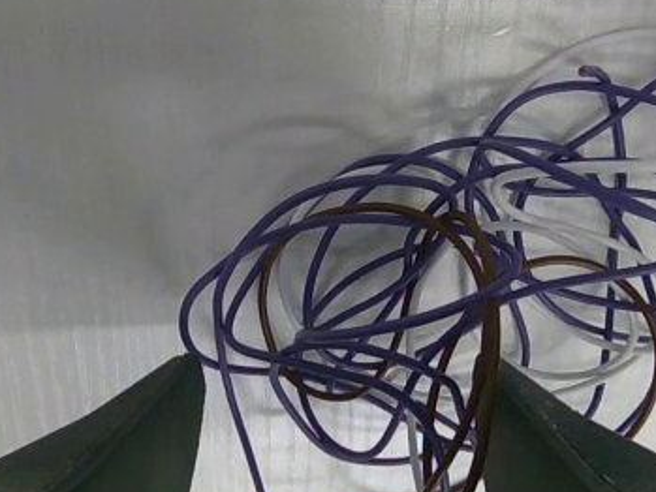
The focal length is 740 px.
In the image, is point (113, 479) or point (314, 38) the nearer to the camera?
point (113, 479)

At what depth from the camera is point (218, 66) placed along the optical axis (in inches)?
5.40

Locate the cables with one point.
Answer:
[461,293]

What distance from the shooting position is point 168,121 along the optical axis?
14.0 cm

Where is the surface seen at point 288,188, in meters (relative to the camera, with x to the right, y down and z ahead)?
(-0.008, -0.011, 0.150)

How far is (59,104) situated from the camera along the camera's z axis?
13.6 cm

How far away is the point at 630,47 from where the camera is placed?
147 millimetres

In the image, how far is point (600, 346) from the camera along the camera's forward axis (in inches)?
7.14

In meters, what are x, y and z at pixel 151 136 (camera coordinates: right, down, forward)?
(-0.033, -0.021, 0.141)

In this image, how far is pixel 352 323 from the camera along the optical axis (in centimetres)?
16.6

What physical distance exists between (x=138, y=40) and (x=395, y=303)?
0.08 meters

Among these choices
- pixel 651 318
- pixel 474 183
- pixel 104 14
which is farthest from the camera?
pixel 651 318

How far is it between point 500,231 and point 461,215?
0.02 m

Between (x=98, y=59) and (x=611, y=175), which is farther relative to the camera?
(x=611, y=175)

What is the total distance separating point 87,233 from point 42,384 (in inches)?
1.56

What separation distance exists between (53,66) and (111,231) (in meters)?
0.03

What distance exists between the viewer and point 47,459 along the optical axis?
91mm

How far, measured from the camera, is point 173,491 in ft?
0.41
